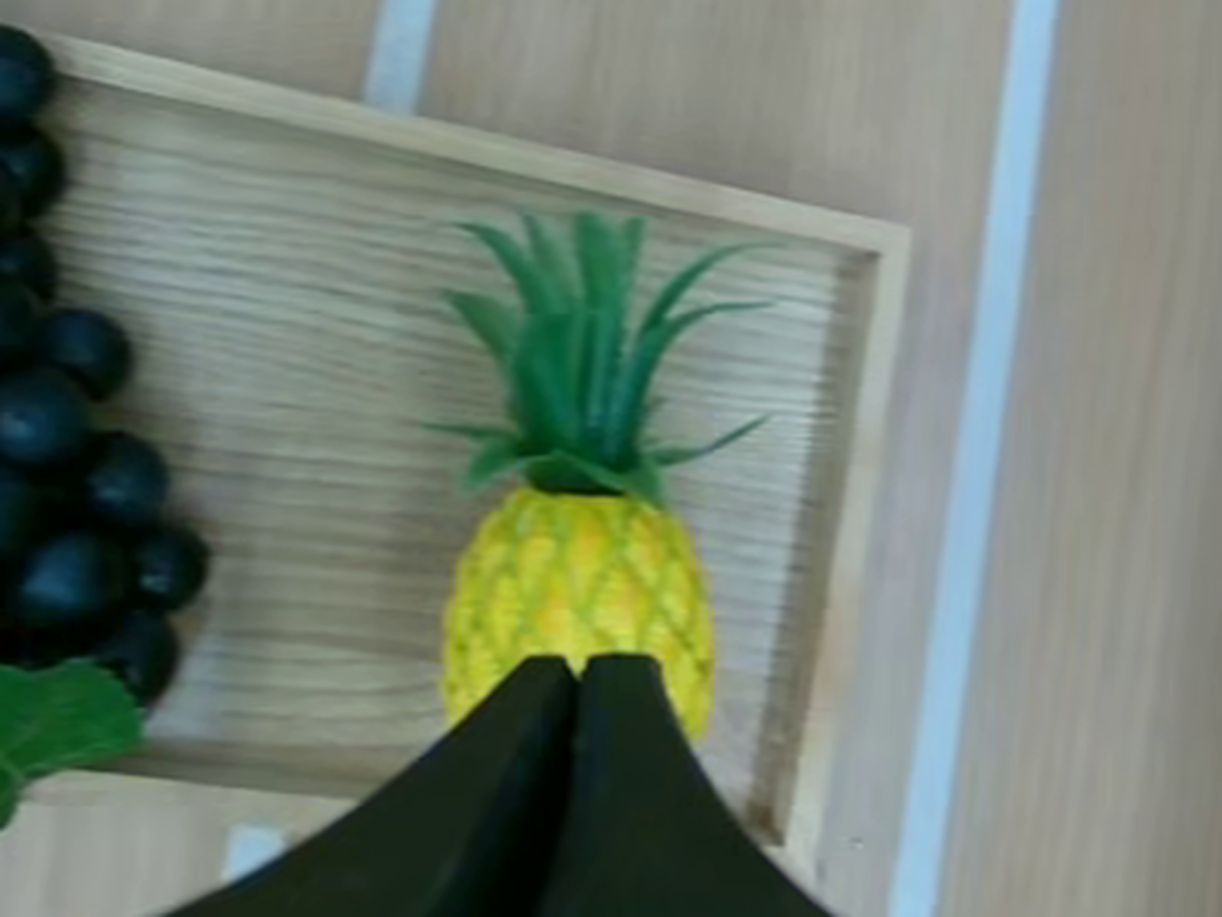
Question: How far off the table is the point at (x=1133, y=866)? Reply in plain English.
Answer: It's 0.000 m up.

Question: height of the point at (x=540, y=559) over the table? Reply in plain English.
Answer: It's 0.061 m up.

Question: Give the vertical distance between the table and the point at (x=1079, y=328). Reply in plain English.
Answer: It's 0.000 m up.

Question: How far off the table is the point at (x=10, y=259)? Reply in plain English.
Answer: It's 0.033 m up.

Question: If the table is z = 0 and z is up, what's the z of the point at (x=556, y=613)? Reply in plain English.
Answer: It's 0.065 m up.

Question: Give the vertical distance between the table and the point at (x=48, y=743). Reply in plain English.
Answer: It's 0.042 m up.

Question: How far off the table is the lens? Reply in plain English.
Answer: It's 0.300 m up.

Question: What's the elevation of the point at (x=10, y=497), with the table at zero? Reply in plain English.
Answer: It's 0.055 m up.

